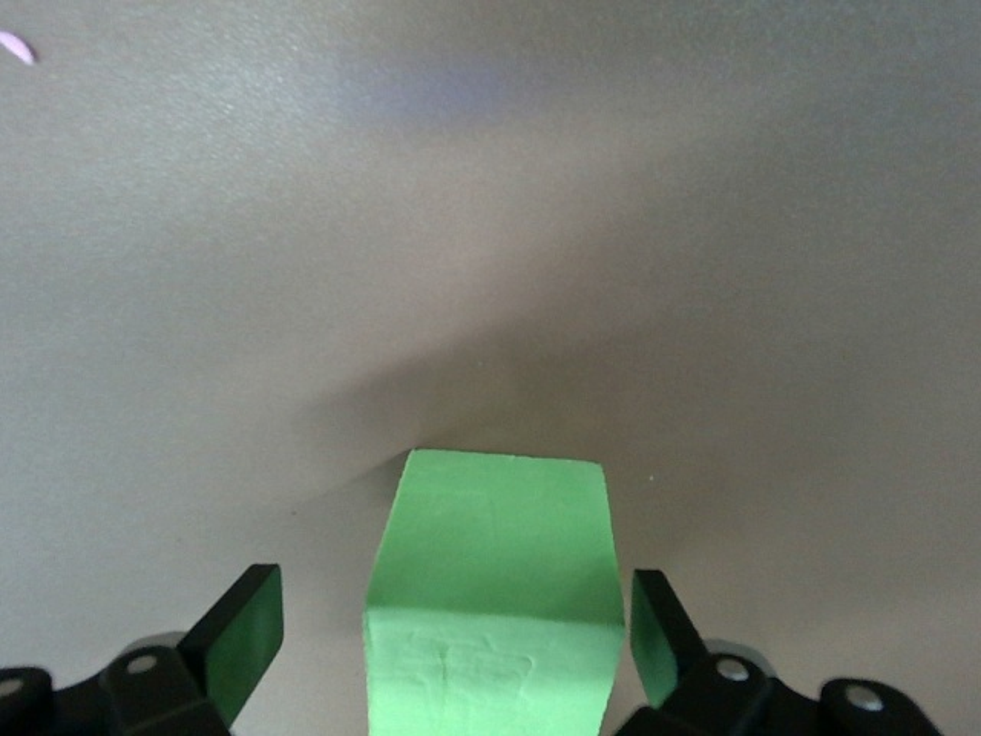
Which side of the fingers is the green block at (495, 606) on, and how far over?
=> 1.1 cm right.
